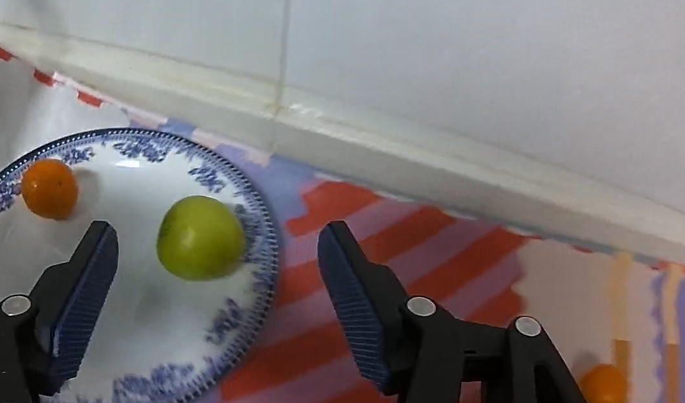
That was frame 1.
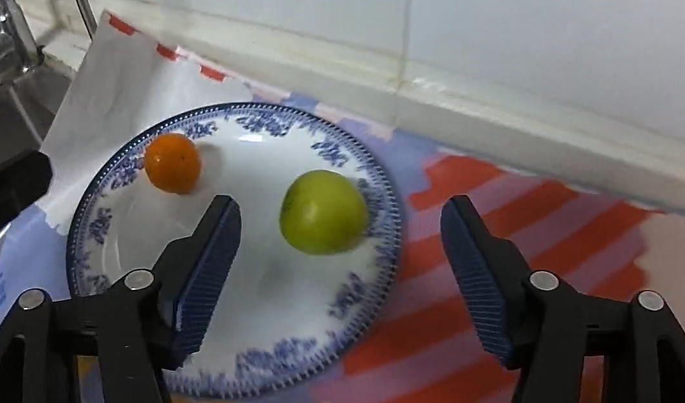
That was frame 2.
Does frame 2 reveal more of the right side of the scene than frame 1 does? no
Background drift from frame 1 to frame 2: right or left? right
